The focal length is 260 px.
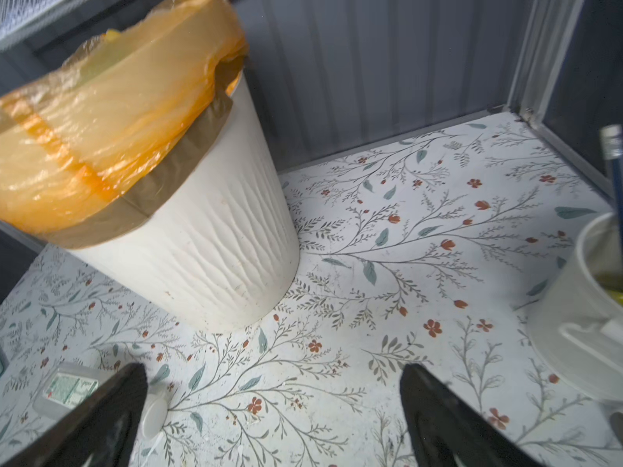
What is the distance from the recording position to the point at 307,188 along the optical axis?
0.488 m

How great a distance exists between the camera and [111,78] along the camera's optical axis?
127 mm

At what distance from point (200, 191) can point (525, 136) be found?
470 millimetres

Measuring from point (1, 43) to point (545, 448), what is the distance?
671mm

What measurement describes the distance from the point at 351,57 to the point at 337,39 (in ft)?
0.120

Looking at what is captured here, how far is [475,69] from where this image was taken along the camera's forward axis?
0.467m

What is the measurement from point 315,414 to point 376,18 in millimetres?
497

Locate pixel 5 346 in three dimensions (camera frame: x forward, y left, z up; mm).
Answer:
(440, 607, -212)

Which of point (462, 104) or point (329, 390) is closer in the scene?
point (329, 390)

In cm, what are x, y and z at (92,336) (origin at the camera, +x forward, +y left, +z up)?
(40.4, 37.8, -16.7)

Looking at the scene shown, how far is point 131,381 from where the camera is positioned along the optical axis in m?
0.079

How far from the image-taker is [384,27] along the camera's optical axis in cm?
40.9

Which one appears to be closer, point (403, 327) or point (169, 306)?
point (169, 306)

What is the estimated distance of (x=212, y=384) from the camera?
0.312m

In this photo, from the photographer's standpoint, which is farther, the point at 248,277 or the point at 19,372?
the point at 19,372

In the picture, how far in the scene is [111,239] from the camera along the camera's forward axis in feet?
0.587

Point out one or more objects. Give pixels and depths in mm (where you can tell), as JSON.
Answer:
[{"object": "white cap", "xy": [152, 415], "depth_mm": 278}, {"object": "white pencil cup", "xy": [601, 323]}]

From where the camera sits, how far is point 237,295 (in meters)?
0.290
